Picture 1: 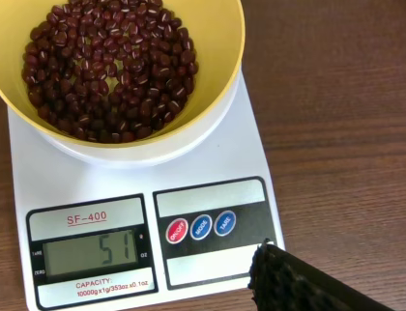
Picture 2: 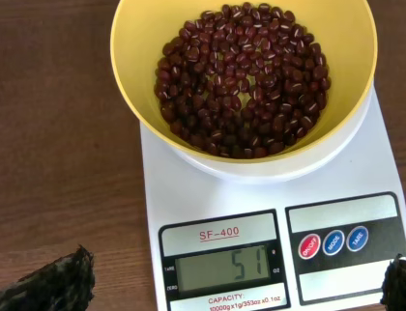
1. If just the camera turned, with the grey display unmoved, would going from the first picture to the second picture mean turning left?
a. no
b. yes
b
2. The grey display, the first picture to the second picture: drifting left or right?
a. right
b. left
a
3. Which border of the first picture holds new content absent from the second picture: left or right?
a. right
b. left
a
